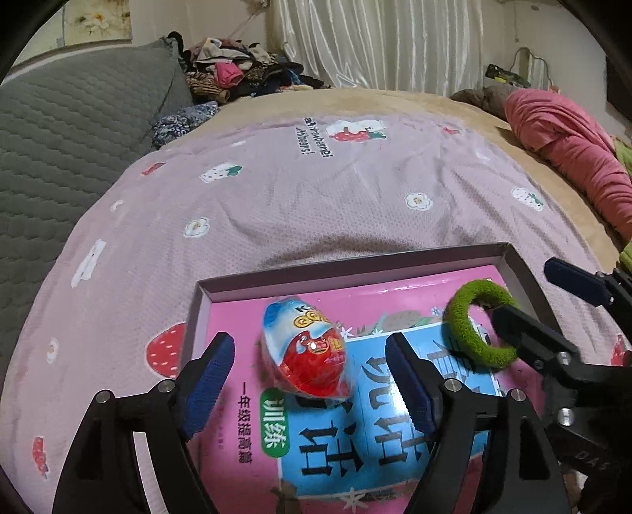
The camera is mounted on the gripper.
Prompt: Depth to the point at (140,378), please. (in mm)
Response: 162 millimetres

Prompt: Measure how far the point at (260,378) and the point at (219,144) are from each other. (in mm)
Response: 512 millimetres

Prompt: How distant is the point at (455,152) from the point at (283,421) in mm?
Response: 501 millimetres

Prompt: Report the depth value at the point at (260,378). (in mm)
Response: 166 millimetres

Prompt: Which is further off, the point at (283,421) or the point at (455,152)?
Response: The point at (455,152)

